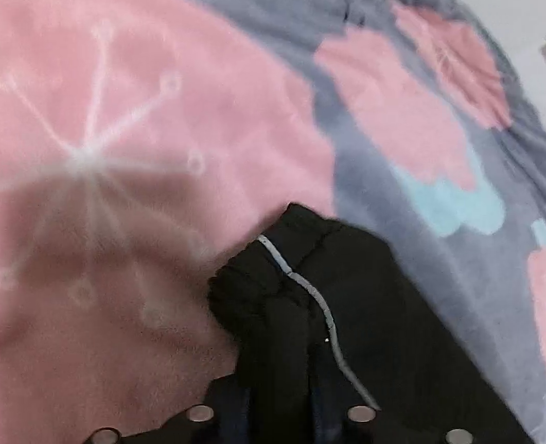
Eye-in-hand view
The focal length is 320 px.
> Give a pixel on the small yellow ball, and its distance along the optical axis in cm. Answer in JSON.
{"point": null, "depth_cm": null}
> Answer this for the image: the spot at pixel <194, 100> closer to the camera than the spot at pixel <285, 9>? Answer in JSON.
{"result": true}
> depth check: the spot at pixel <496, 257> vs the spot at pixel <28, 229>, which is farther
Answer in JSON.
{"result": "spot at pixel <496, 257>"}
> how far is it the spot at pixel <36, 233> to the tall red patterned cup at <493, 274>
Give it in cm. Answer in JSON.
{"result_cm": null}
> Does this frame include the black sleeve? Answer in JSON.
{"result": true}
